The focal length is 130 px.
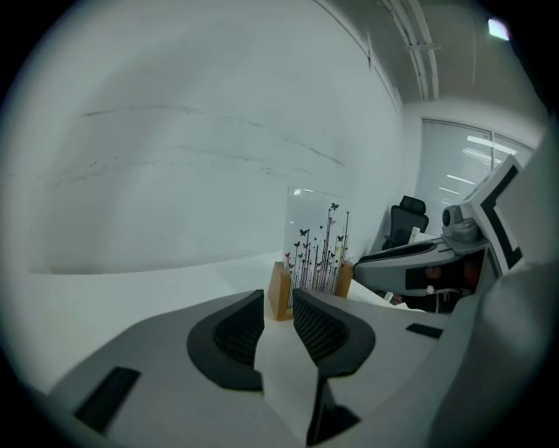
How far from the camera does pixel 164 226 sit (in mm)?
283

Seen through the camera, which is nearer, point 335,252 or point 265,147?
point 335,252

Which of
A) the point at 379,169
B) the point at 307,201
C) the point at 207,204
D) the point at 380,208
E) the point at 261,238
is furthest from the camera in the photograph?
the point at 380,208

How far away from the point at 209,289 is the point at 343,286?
0.19 meters

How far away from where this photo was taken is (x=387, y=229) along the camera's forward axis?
1.72 metres

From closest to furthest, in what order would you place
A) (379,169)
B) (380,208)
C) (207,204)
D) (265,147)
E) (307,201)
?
(307,201) < (207,204) < (265,147) < (379,169) < (380,208)

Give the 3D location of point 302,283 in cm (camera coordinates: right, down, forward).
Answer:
(2.5, 6.2, 13.4)

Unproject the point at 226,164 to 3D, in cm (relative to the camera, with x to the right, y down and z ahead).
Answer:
(-14.6, -16.7, 33.1)

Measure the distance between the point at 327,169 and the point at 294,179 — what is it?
201 mm

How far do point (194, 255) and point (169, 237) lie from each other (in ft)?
0.30

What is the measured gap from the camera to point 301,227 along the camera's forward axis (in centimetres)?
13.0

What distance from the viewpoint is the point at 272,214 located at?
0.47 metres

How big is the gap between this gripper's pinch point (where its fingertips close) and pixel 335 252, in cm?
6.8

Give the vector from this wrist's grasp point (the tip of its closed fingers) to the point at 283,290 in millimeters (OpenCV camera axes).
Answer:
(-4, 16, 24)

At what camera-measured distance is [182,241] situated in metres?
0.32

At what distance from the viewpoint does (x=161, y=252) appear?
0.29 m

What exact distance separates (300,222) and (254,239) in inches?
13.73

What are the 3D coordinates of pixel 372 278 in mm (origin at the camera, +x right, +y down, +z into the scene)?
(90, 52, 107)

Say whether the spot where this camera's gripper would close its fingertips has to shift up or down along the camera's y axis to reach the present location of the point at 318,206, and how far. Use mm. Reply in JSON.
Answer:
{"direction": "up", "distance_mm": 74}

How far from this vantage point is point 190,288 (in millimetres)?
160

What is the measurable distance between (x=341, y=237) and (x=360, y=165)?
0.83 meters

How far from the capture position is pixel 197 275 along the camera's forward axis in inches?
7.47

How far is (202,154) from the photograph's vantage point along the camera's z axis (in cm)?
28.6

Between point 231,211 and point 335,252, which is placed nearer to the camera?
point 335,252

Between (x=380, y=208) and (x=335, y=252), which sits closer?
(x=335, y=252)

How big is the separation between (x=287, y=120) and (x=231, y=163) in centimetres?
25.2

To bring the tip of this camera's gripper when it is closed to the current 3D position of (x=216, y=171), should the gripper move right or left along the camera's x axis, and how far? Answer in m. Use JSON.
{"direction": "left", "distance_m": 0.179}
